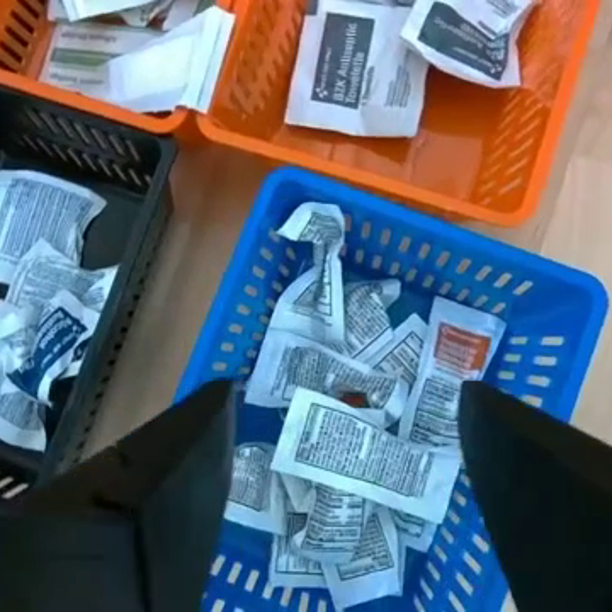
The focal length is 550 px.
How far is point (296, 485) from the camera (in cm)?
19.5
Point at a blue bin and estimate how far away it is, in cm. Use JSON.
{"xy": [447, 262], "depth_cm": 18.8}
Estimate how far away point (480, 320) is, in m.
0.209
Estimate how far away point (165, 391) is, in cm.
22.4
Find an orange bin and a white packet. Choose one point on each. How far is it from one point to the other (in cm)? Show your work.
Orange bin: at (466, 170), depth ≈ 22.4 cm
White packet: at (359, 73), depth ≈ 22.1 cm
Offset across the image ≈ 5.8 cm
Depth offset = 22.4 - 22.1 = 0.3 cm
Total distance = √(offset across the image² + depth offset²) = √(5.8² + 0.3²) = 5.8 cm
